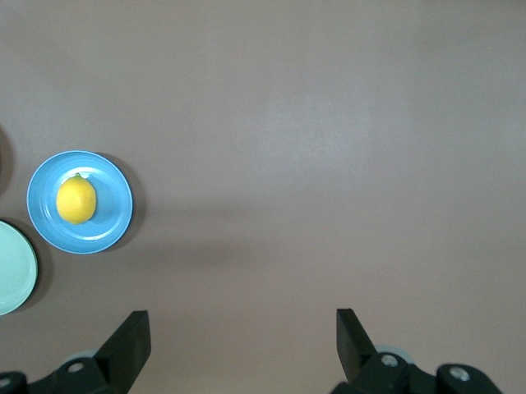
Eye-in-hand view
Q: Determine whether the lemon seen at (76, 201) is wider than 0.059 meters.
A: Yes.
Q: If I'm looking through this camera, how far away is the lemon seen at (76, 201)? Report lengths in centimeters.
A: Roughly 56 centimeters.
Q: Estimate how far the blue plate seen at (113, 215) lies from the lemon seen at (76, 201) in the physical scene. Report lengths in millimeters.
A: Roughly 73 millimeters.
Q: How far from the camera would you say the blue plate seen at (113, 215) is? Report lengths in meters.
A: Roughly 0.61 meters.
